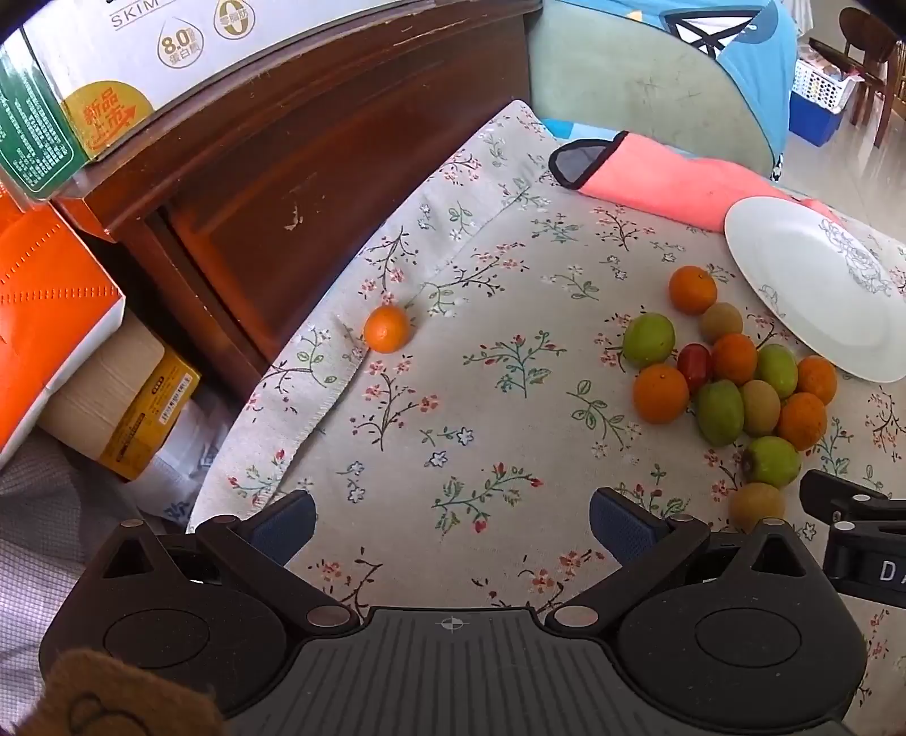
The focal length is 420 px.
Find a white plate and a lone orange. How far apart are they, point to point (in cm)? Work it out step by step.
White plate: pixel (794, 284), depth: about 24.2 cm
Lone orange: pixel (385, 329), depth: about 25.1 cm
Difference in the image plane: about 30.9 cm
Depth difference = 25.1 - 24.2 = 0.9 cm
Total distance = sqrt(difference in the image plane^2 + depth difference^2) = sqrt(30.9^2 + 0.9^2) = 30.9 cm
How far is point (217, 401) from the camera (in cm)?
40.8
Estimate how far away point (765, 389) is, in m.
0.19
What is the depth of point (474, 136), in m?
0.34
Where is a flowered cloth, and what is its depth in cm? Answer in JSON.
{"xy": [509, 407], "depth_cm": 23.0}
